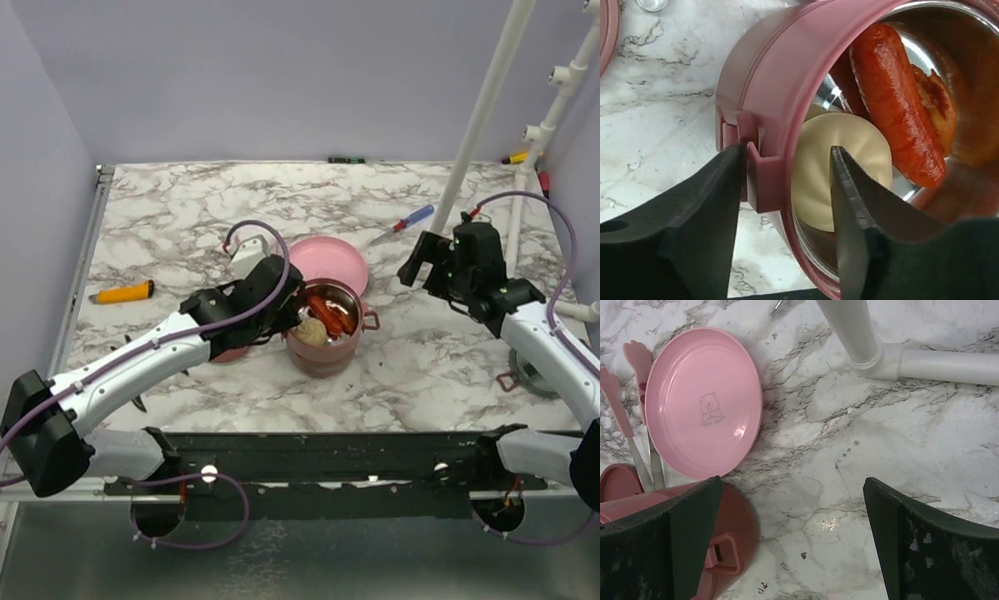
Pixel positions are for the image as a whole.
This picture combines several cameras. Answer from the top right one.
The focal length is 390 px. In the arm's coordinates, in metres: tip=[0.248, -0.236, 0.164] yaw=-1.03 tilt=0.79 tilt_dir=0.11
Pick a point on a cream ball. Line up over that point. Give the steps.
Cream ball: at (859, 135)
Spot straight below the gripper: (785, 154)
Error right in the picture ~ 0.045 m
Error up in the picture ~ -0.001 m
Picture right, in the arm's axes = (cos(yaw), sin(yaw)) = (cos(-1.03), sin(-1.03)) = (0.515, -0.857)
Picture up, in the arm's axes = (-sin(yaw), cos(yaw)) = (0.857, 0.515)
Move = error right * picture right + error up * picture up = 0.045 * (0.515, -0.857) + (-0.001) * (0.857, 0.515) = (0.022, -0.039) m
Target = tip + move = (0.248, -0.236) + (0.022, -0.039) = (0.270, -0.275) m
Length of the move = sqrt(0.022**2 + (-0.039)**2) = 0.045 m
Already lined up (within 0.02 m)? 0.045 >= 0.02, so no
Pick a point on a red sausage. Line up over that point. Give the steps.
Red sausage: at (893, 101)
Spot straight below the gripper: (785, 154)
Error right in the picture ~ 0.063 m
Error up in the picture ~ 0.014 m
Picture right, in the arm's axes = (cos(yaw), sin(yaw)) = (cos(-1.03), sin(-1.03)) = (0.515, -0.857)
Picture up, in the arm's axes = (-sin(yaw), cos(yaw)) = (0.857, 0.515)
Move = error right * picture right + error up * picture up = 0.063 * (0.515, -0.857) + 0.014 * (0.857, 0.515) = (0.044, -0.047) m
Target = tip + move = (0.248, -0.236) + (0.044, -0.047) = (0.292, -0.283) m
Length of the move = sqrt(0.044**2 + (-0.047)**2) = 0.064 m
Already lined up (within 0.02 m)? 0.064 >= 0.02, so no
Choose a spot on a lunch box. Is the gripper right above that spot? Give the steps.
Lunch box: at (770, 71)
Spot straight below the gripper: (785, 154)
Error right in the picture ~ 0.005 m, after correcting for the viewing angle (in raw pixels, the point is left of the landing spot)
Error up in the picture ~ 0.030 m
Picture right, in the arm's axes = (cos(yaw), sin(yaw)) = (cos(-1.03), sin(-1.03)) = (0.515, -0.857)
Picture up, in the arm's axes = (-sin(yaw), cos(yaw)) = (0.857, 0.515)
Move = error right * picture right + error up * picture up = 0.005 * (0.515, -0.857) + 0.030 * (0.857, 0.515) = (0.028, 0.011) m
Target = tip + move = (0.248, -0.236) + (0.028, 0.011) = (0.276, -0.225) m
Length of the move = sqrt(0.028**2 + 0.011**2) = 0.030 m
Lined up (within 0.02 m)? 0.030 >= 0.02, so no
